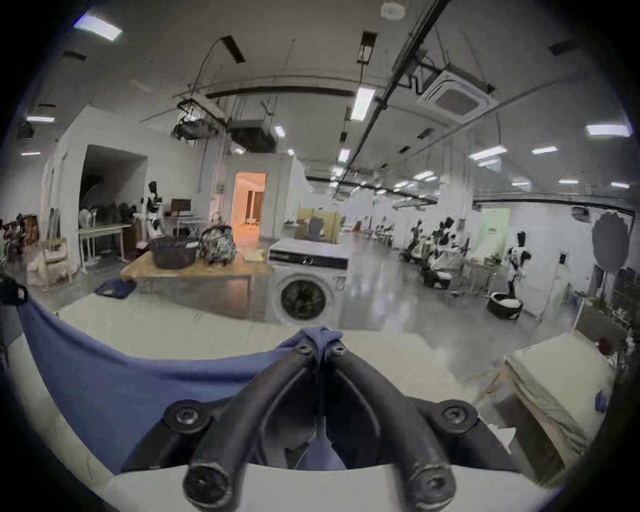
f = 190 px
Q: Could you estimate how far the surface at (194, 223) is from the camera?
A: About 15.0 ft.
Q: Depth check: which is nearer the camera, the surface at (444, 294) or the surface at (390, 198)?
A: The surface at (444, 294).
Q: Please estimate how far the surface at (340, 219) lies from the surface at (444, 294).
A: About 16.3 ft.
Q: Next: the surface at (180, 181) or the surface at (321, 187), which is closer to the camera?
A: The surface at (180, 181).
